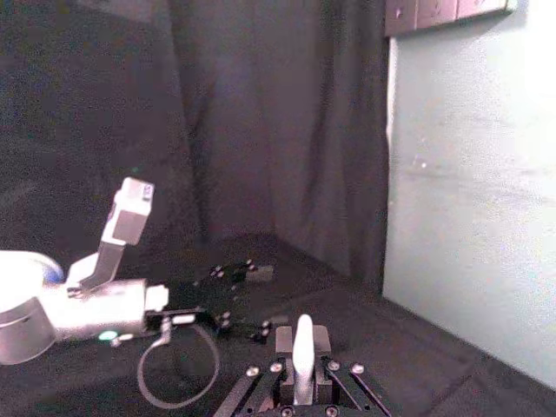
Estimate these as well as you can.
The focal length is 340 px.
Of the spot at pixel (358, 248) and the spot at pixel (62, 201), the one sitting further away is the spot at pixel (358, 248).
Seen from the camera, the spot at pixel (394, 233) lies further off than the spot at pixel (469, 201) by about 7.5 inches.
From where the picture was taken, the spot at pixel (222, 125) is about 31.3 inches away.
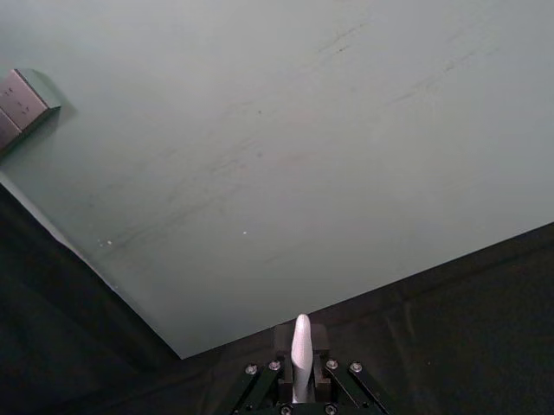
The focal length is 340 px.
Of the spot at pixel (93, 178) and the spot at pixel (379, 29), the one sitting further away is the spot at pixel (93, 178).
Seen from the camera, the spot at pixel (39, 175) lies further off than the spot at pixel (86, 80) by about 4.5 inches.
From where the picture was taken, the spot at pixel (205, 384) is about 18.7 inches away.
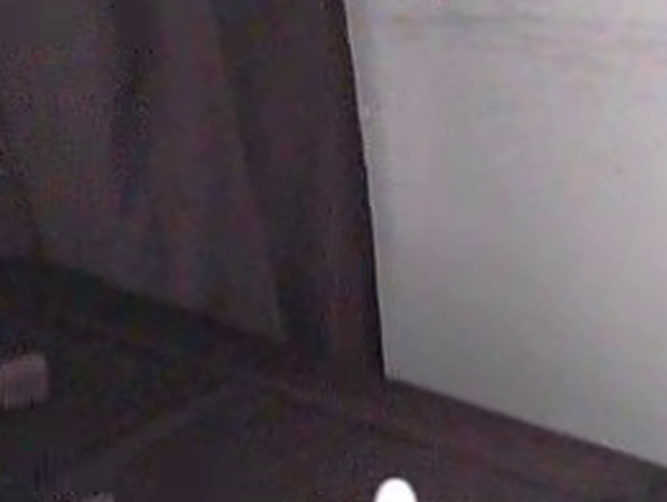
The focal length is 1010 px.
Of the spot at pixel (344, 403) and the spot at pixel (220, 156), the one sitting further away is the spot at pixel (220, 156).
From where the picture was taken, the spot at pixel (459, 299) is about 38.2 inches away.
